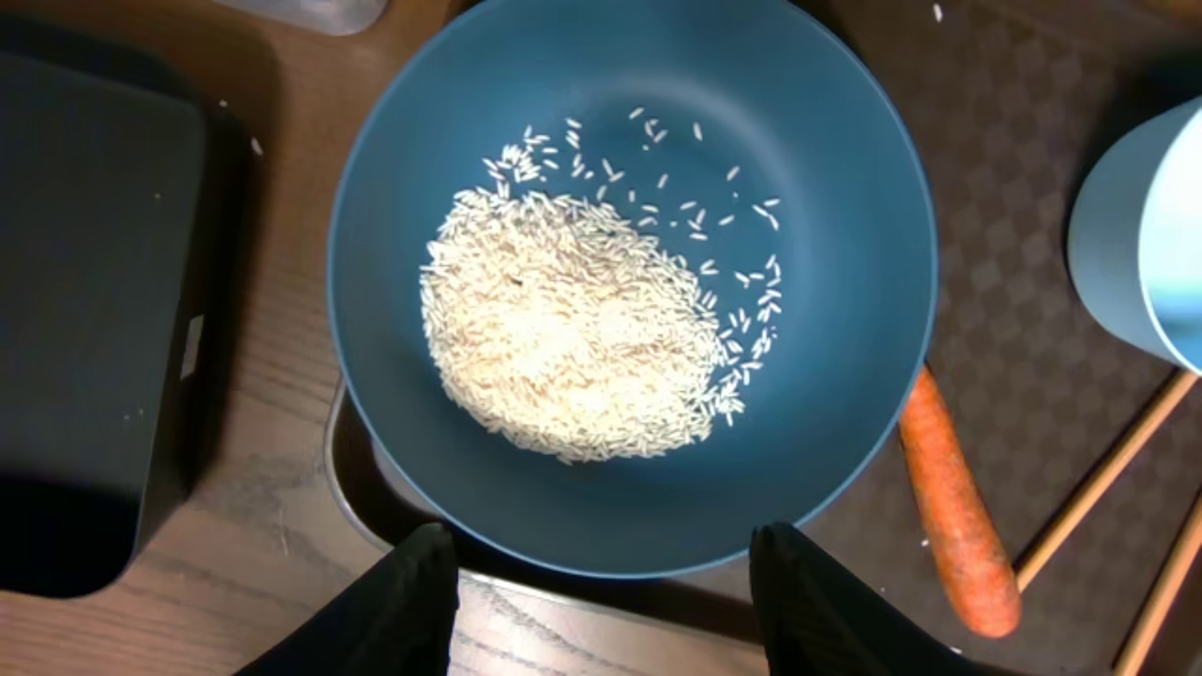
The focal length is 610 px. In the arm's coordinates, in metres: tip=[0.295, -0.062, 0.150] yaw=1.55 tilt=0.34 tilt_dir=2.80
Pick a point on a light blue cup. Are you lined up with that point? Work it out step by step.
Light blue cup: pixel (1137, 213)
Where the gripper would land: (561, 376)
Gap right in the image ≈ 0.201 m
Gap up in the image ≈ 0.065 m
Image right, in the arm's axes = (cos(yaw), sin(yaw)) = (cos(1.55), sin(1.55)) = (0.021, 1.000)
Image up, in the arm's axes = (-sin(yaw), cos(yaw)) = (-1.000, 0.021)
Move = gap right × image right + gap up × image up = 0.201 × (0.021, 1.000) + 0.065 × (-1.000, 0.021) = (-0.061, 0.202) m
New position = tip + move = (0.295, -0.062) + (-0.061, 0.202) = (0.234, 0.140) m
Length of the move = √((-0.061)² + 0.202²) = 0.211 m
Lined up (within 0.02 m)? 0.211 ≥ 0.02, so no
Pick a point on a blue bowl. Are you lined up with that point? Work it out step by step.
Blue bowl: pixel (727, 64)
Where the gripper would land: (561, 376)
Gap right in the image ≈ 0.058 m
Gap up in the image ≈ 0.115 m
Image right, in the arm's axes = (cos(yaw), sin(yaw)) = (cos(1.55), sin(1.55)) = (0.021, 1.000)
Image up, in the arm's axes = (-sin(yaw), cos(yaw)) = (-1.000, 0.021)
Move = gap right × image right + gap up × image up = 0.058 × (0.021, 1.000) + 0.115 × (-1.000, 0.021) = (-0.114, 0.060) m
New position = tip + move = (0.295, -0.062) + (-0.114, 0.060) = (0.181, -0.002) m
Length of the move = √((-0.114)² + 0.060²) = 0.129 m
Lined up (within 0.02 m)? 0.129 ≥ 0.02, so no
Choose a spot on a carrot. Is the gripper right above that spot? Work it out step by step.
Carrot: pixel (966, 543)
Where the gripper would land: (561, 376)
Gap right in the image ≈ 0.166 m
Gap up in the image ≈ -0.069 m
Image right, in the arm's axes = (cos(yaw), sin(yaw)) = (cos(1.55), sin(1.55)) = (0.021, 1.000)
Image up, in the arm's axes = (-sin(yaw), cos(yaw)) = (-1.000, 0.021)
Move = gap right × image right + gap up × image up = 0.166 × (0.021, 1.000) + (-0.069) × (-1.000, 0.021) = (0.072, 0.165) m
New position = tip + move = (0.295, -0.062) + (0.072, 0.165) = (0.367, 0.103) m
Length of the move = √(0.072² + 0.165²) = 0.180 m
Lined up (within 0.02 m)? 0.180 ≥ 0.02, so no
